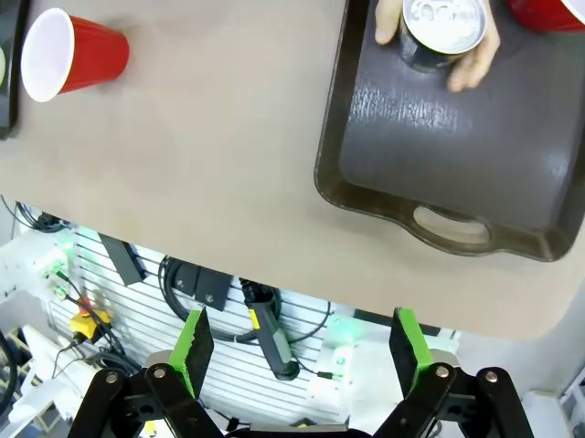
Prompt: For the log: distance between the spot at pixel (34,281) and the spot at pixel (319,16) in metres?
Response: 0.765m.

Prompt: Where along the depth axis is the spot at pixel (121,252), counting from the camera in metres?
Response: 0.601m.

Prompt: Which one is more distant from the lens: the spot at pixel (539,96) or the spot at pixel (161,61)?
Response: The spot at pixel (161,61).

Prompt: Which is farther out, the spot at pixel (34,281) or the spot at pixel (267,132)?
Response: The spot at pixel (34,281).

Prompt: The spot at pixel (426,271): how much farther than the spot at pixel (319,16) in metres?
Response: 0.071m.

